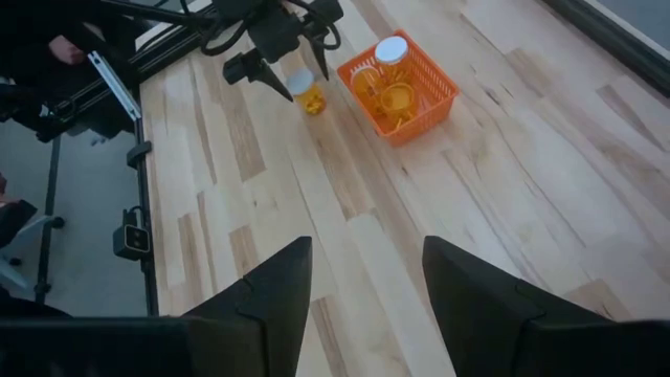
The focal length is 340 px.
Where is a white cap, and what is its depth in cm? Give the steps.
Location: (392, 50)
Endpoints: (375, 50), (407, 50)
Span in the image = 407 − 375 = 32 px
Actual span ≈ 4.5 cm
Distance = focal length × actual span ÷ span in the image = 340 × 4.5 ÷ 32 = 47.8 cm
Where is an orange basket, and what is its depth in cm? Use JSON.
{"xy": [436, 89], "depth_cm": 47.3}
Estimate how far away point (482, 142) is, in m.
0.44
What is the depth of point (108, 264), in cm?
173.0
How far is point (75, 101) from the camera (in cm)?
80.0
